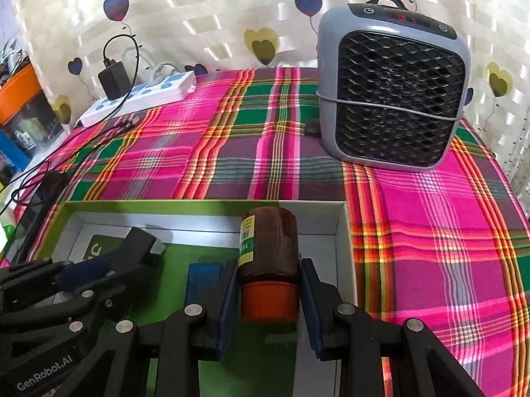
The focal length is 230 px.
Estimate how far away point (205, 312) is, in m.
0.076
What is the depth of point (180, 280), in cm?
14.0
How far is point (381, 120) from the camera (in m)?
0.141
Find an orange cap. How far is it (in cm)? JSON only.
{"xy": [267, 302], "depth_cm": 9.6}
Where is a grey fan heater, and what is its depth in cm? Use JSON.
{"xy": [395, 67], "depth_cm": 11.0}
